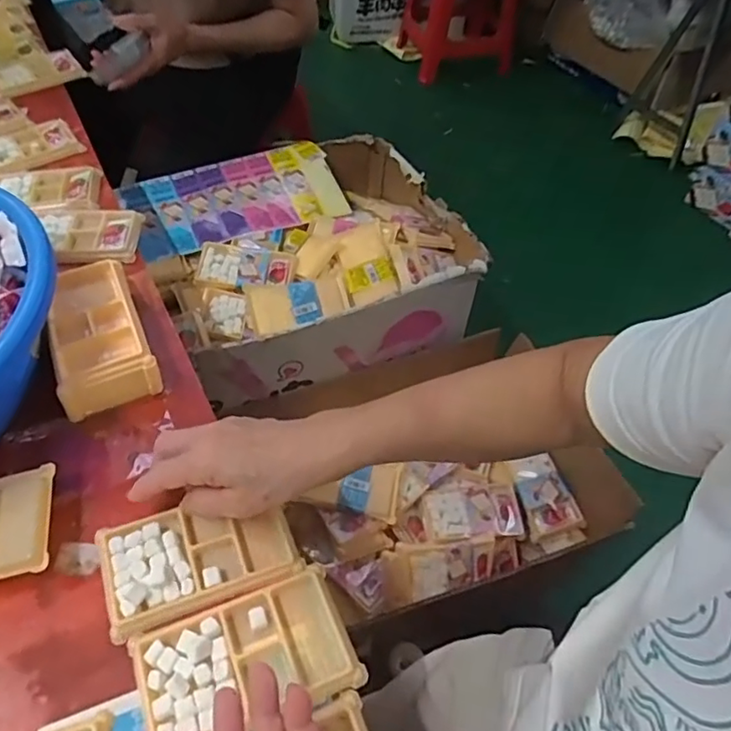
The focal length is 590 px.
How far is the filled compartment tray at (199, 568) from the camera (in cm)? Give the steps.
Opposite edges: (103, 591), (284, 516)
True size ≈ 14.2 cm
Size in the image = √((284 - 103)² + (591 - 516)²) = 196 px
Depth = focal length · true size / size in the image = 590 · 14.2 / 196 = 42.7 cm
